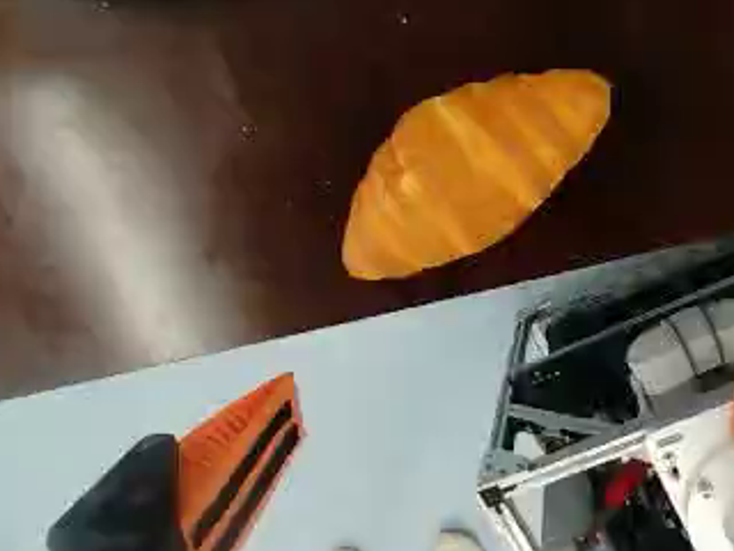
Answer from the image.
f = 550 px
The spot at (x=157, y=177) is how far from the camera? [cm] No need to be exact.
Approx. 32 centimeters.
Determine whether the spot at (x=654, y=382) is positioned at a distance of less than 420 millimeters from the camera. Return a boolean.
False
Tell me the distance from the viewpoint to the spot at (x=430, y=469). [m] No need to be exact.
Approx. 1.20 meters.
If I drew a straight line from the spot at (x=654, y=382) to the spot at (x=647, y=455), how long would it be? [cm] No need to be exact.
Approx. 12 centimeters.
